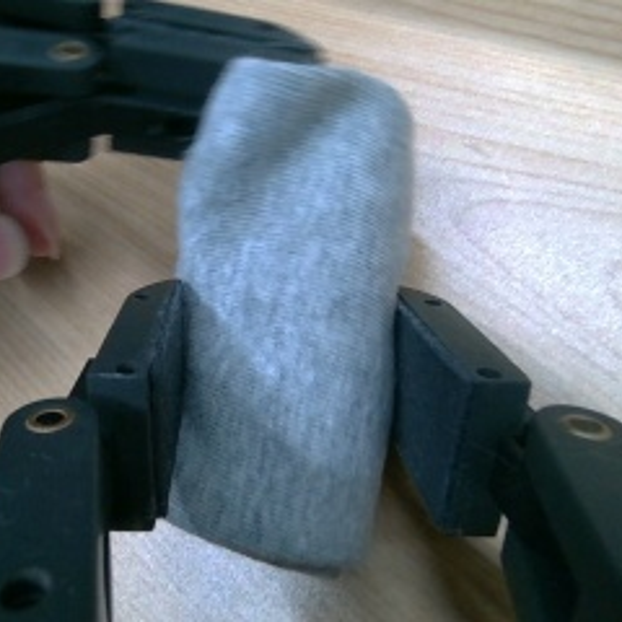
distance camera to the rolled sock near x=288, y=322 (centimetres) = 8
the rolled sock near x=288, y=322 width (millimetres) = 32
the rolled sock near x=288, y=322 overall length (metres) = 0.07
